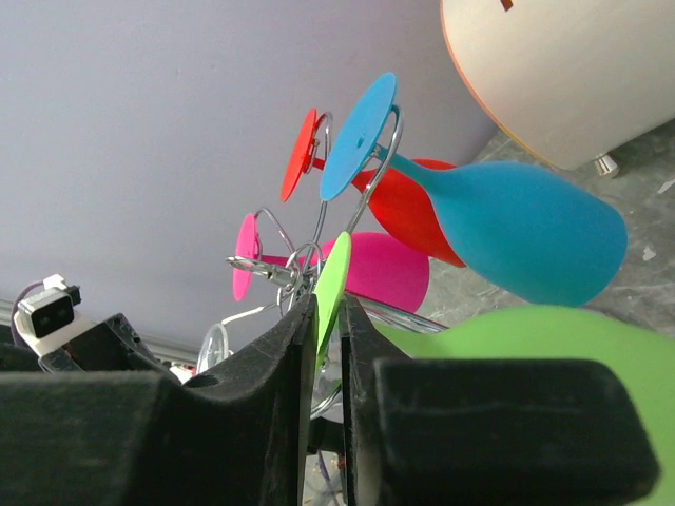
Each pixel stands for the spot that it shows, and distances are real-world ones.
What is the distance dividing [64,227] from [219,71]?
0.381m

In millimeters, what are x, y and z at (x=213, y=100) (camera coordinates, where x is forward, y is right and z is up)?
(596, -191, 216)

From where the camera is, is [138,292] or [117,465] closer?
[117,465]

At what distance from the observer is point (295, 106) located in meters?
0.623

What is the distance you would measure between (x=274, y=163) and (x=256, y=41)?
184 mm

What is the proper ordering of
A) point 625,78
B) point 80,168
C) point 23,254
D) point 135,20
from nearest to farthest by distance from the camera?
point 625,78, point 135,20, point 80,168, point 23,254

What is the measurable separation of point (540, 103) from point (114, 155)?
585mm

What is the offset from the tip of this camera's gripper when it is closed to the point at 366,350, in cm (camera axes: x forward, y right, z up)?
(-6.0, 0.8, -0.5)

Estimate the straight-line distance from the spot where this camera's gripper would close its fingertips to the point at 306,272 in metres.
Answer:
0.118

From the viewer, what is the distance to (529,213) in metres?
0.227

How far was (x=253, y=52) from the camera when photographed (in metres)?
0.566

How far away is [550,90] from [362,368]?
34.7cm

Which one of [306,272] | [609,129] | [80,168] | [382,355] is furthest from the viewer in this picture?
[80,168]

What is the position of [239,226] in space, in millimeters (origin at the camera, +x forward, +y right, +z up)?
(739, -188, 43)

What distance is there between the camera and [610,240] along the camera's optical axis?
23.4 centimetres

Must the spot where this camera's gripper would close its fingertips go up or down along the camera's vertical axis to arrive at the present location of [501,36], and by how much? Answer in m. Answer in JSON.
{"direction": "up", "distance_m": 0.191}

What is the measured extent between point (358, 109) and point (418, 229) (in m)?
0.118

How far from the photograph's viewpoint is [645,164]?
0.432 meters

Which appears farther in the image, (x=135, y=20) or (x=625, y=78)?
(x=135, y=20)

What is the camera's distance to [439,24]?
0.579 metres

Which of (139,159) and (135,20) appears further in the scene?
(139,159)

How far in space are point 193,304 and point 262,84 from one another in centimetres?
46.7

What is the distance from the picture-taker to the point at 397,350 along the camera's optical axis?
90 mm

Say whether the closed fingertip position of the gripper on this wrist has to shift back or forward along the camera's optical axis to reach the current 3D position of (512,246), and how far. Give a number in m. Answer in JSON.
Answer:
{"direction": "forward", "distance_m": 0.082}

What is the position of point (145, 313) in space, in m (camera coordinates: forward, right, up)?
(0.839, -0.408, -0.129)

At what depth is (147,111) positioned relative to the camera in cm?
59.0

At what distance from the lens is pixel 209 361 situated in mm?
320
